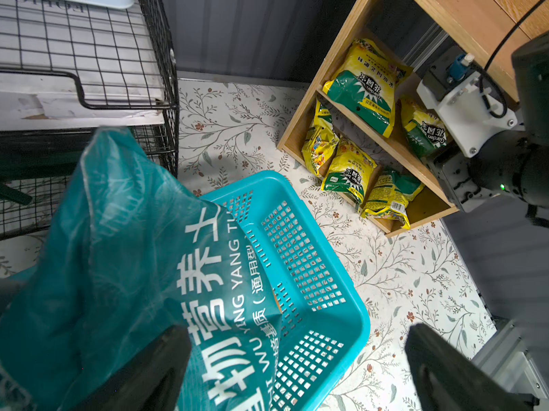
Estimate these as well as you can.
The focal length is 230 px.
How far off is the spot at pixel 538,325 from whoever took this picture?
Answer:
Depth: 500 millimetres.
Can you measure the spot at pixel 104,378 to the spot at pixel 538,325?
Answer:
I'd say 839 millimetres.
What's the z-distance of the spot at pixel 258,384 from the camera?
Answer:
Close to 139 millimetres.
